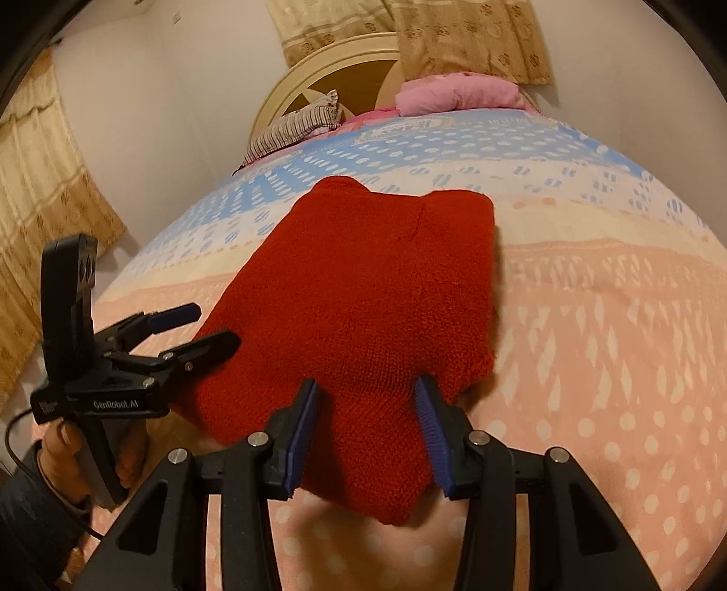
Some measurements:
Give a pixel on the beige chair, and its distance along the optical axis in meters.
I don't see any beige chair in this image.
Is the pink pillow nearer to the camera than pixel 345,259, or the other way round?
Pixel 345,259.
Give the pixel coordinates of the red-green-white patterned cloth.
I can't answer that: there isn't a red-green-white patterned cloth in the photo.
Find the striped pillow. Give the pixel, then the depth in meters.
296,123, 1.245 m
